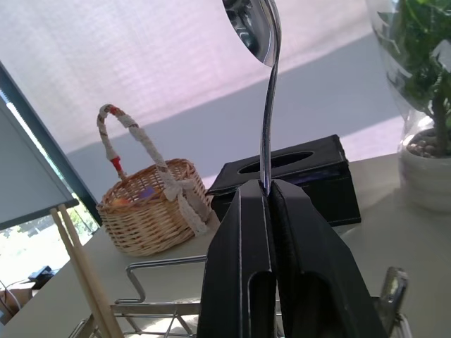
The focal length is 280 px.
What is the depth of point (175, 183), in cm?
46.4
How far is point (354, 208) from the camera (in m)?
0.368
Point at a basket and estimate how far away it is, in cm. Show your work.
Location: (144, 225)
Edges: (111, 105), (170, 246)
Apparent span = sqrt((170 - 111)^2 + (246 - 105)^2) = 153 px
Real span ≈ 25.4 cm
Depth = focal length * real span / apparent span = 280 * 25.4 / 153 = 46.5 cm
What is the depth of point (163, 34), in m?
0.660
